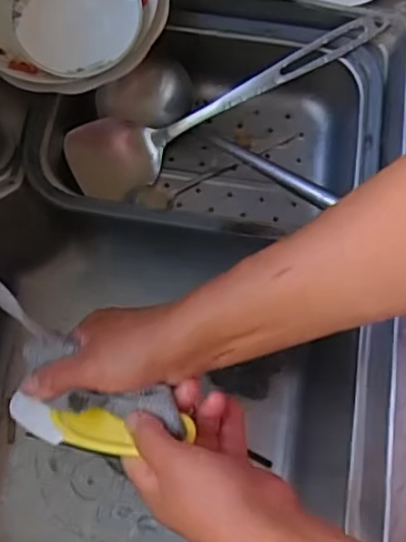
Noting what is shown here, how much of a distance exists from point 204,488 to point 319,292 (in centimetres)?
13.1

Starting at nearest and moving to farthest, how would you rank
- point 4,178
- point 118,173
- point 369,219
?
1. point 369,219
2. point 4,178
3. point 118,173

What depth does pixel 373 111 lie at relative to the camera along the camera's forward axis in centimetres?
62.3

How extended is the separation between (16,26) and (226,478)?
0.419m

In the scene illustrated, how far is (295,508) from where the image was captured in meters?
0.380

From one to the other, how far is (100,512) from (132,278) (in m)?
0.259

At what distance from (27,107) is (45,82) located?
5.4 centimetres

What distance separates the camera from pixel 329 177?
2.273 feet

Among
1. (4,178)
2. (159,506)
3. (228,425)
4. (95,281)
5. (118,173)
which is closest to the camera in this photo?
(159,506)

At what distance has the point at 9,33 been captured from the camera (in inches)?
22.43

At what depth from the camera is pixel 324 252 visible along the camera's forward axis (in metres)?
0.375

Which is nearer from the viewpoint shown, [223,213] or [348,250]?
[348,250]

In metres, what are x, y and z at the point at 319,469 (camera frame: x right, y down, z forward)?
(0.124, 0.210, 0.702)

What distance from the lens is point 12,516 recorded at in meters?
0.690

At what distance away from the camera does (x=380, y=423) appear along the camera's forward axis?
0.662m

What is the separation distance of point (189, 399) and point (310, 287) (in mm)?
117

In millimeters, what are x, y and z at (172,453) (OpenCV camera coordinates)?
(-18, 107, 387)

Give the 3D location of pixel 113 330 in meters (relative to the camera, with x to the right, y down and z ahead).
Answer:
(-0.061, 0.039, 0.436)

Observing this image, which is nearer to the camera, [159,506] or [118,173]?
[159,506]

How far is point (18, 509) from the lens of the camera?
693 mm

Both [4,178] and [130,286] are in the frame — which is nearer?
[4,178]

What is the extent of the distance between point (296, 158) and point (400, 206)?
1.175ft

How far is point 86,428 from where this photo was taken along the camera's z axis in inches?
17.18
